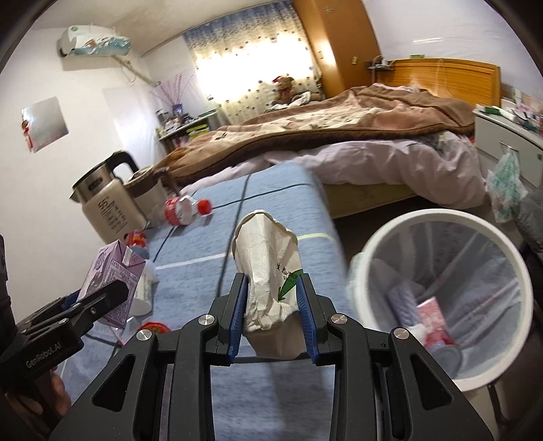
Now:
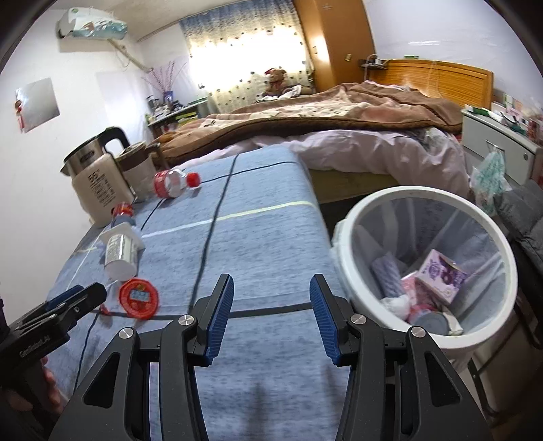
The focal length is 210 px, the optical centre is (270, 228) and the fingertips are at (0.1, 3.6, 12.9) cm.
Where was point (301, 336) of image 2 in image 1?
[314, 383]
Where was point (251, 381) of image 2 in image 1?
[266, 423]
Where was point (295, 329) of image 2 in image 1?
[308, 376]
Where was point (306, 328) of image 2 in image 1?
[319, 376]
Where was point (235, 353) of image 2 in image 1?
[250, 397]
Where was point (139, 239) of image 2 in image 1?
[153, 272]
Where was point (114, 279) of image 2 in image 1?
[129, 316]
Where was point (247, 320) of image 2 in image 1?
[261, 366]
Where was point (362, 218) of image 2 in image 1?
[380, 250]
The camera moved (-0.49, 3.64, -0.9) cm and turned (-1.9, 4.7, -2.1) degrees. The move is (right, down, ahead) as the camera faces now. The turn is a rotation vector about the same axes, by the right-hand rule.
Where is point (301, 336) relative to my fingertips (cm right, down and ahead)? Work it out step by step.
Match in image 1: (314, 383)
Lens distortion: too large to triangulate
Depth ≈ 14.7 cm
Right of the camera ≈ 2.4 cm
Down from the camera ≈ 8.4 cm
Offset = (right, down, depth) − fingertips = (2.4, 8.4, 14.7) − (0.1, 3.6, 12.9) = (2.3, 4.8, 1.8) cm
Would the fingertips close on that exact spot? no
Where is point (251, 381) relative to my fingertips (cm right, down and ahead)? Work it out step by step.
Match in image 1: (266, 423)
Lens distortion: too large to triangulate
Depth ≈ 12.5 cm
Right of the camera ≈ -1.3 cm
Down from the camera ≈ 11.4 cm
Offset = (right, down, depth) − fingertips = (-1.3, 11.4, 12.5) − (0.1, 3.6, 12.9) = (-1.4, 7.8, -0.4) cm
Would the fingertips close on that exact spot? no
